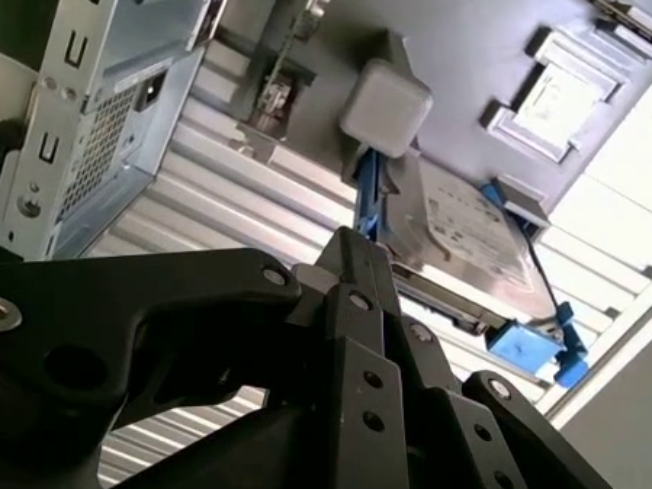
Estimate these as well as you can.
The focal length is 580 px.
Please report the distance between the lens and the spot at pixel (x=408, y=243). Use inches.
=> 10.0 in.
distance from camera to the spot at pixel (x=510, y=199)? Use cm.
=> 34.3 cm.
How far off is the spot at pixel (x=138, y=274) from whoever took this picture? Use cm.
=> 9.1 cm.
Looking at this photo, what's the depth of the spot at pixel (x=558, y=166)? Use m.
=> 0.358 m.
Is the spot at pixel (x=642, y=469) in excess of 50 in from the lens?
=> Yes.
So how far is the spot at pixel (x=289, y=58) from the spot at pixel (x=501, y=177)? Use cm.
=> 15.1 cm.
